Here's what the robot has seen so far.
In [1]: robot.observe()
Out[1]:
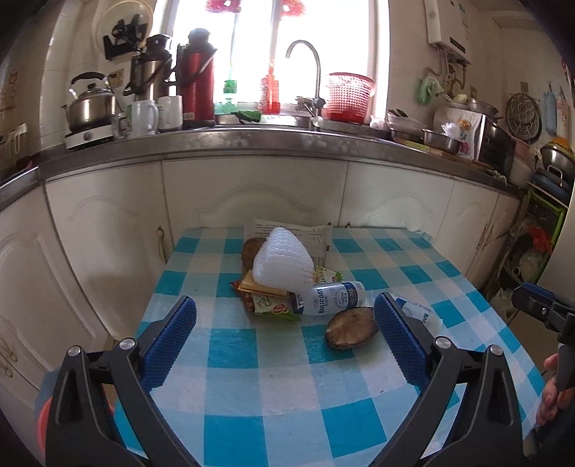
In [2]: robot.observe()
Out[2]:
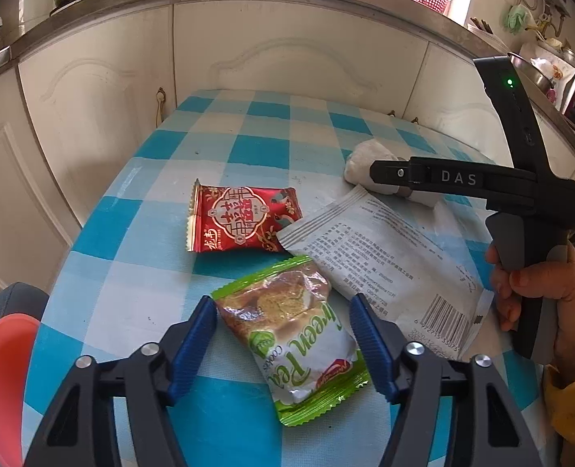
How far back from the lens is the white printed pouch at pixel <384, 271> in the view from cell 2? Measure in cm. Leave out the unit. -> 13.7
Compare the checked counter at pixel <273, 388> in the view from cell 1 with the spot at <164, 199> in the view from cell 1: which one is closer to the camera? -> checked counter at pixel <273, 388> in the view from cell 1
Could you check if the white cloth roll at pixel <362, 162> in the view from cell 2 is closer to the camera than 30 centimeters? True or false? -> true
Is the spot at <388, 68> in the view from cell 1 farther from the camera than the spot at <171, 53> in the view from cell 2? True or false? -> true
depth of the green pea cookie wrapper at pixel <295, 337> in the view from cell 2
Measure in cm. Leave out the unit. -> 9.8
